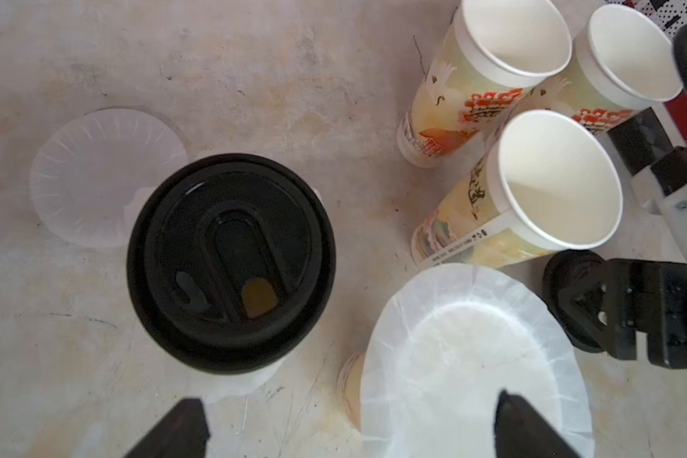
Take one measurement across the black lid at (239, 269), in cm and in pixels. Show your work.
Physical size ≈ 8.7 cm
Edges: (151, 194), (310, 330)
Size in pixels = √((310 − 151)² + (330 − 194)²) = 209 px
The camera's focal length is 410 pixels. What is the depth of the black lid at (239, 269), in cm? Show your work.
Distance = focal length × physical size / size in pixels = 410 × 8.7 / 209 = 17.1 cm
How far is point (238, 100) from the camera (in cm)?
40.5
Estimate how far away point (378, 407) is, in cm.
17.4
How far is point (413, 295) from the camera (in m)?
0.193
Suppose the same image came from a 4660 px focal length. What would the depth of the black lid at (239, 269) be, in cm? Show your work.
Distance = focal length × physical size / size in pixels = 4660 × 8.7 / 209 = 194.0 cm
